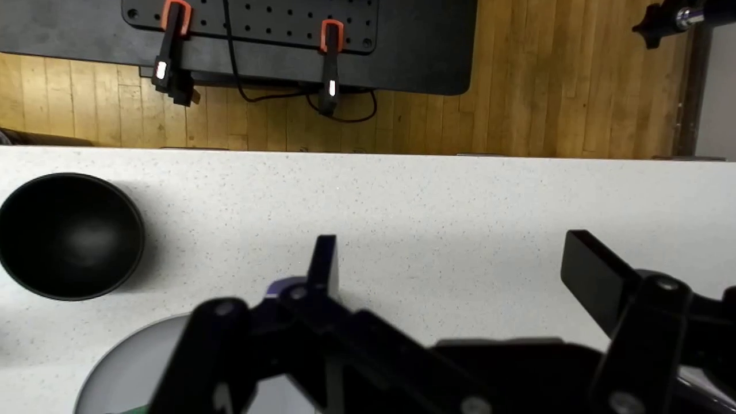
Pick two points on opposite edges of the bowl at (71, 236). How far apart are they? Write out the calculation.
Actual size ≈ 12.1 cm
Edge pixels: (72, 173), (72, 301)
Size in the image = 301 - 173 = 128 px
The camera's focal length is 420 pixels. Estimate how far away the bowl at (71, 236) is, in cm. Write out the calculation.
Distance = focal length × actual size / size in the image = 420 × 12.1 / 128 = 39.7 cm
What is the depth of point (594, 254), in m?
0.135
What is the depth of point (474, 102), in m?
1.482
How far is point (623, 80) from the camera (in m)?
1.623
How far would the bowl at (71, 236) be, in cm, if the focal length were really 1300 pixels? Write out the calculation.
Distance = focal length × actual size / size in the image = 1300 × 12.1 / 128 = 122.9 cm
